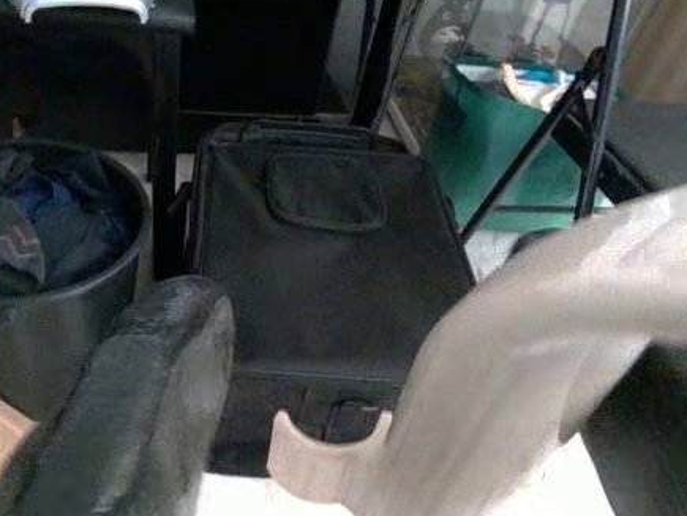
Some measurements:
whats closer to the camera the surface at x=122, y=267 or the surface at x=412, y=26 The surface at x=122, y=267.
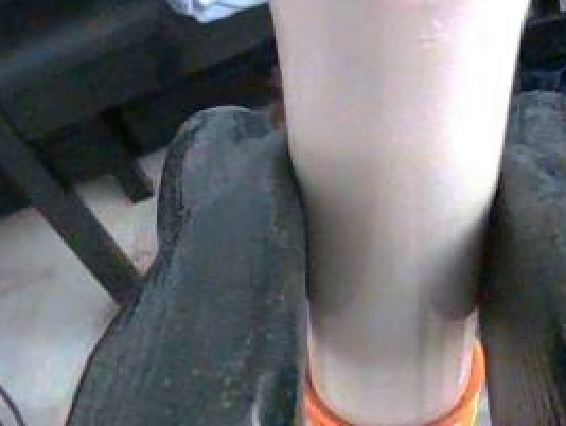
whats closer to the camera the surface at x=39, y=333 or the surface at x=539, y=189 The surface at x=539, y=189.
